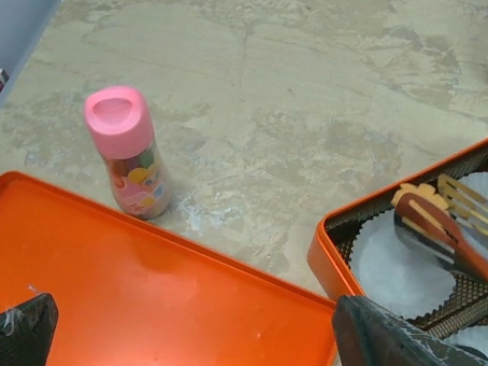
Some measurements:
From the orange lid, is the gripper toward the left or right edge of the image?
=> right
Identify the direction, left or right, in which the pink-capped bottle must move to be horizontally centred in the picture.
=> right
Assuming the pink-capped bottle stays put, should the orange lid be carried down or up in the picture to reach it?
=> up
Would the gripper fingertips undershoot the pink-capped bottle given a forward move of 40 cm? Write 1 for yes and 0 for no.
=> 0
